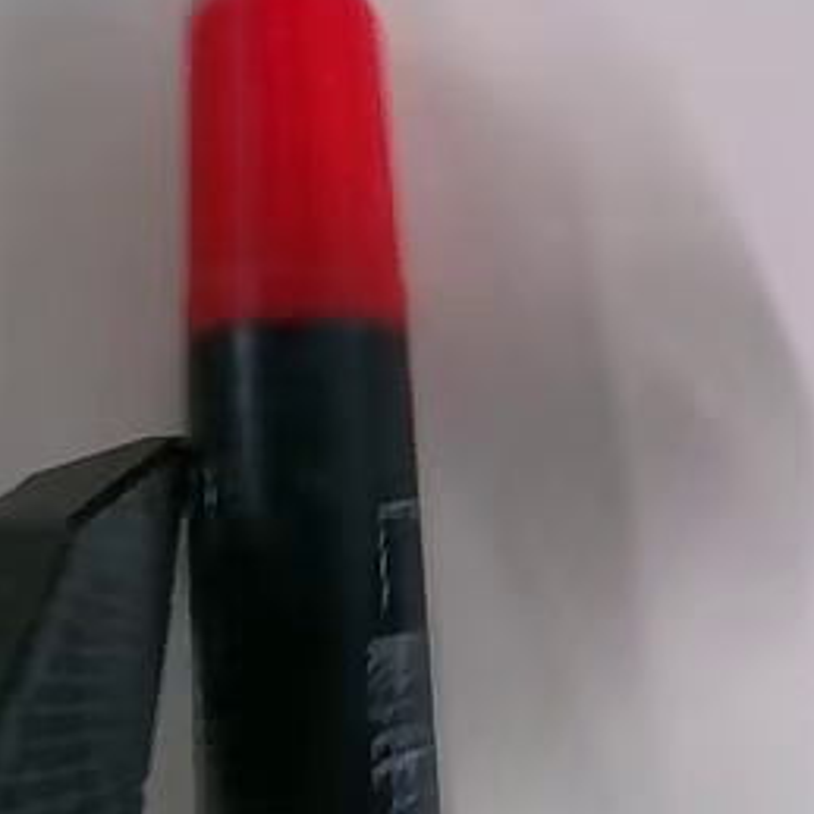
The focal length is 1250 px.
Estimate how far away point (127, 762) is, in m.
0.08
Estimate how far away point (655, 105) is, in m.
0.12
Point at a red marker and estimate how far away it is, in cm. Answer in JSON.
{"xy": [297, 526], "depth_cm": 9.1}
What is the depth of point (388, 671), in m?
0.09
